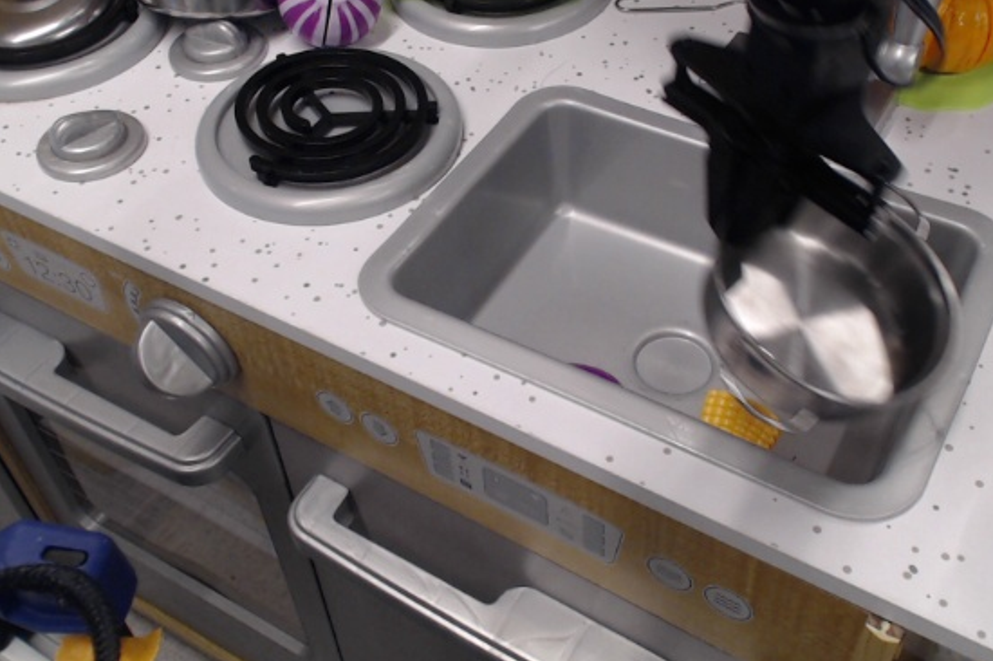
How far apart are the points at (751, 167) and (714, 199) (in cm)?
2.0
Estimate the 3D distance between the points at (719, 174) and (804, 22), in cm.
8.1
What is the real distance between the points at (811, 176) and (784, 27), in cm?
6.5
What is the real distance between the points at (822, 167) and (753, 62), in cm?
4.9
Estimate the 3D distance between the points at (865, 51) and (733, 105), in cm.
5.1
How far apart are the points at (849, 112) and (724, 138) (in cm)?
4.5
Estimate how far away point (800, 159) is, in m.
0.394
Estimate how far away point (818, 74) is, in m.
0.370
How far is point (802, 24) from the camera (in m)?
0.351
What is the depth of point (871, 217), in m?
0.384
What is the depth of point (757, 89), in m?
0.386
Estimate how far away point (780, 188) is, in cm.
39.7
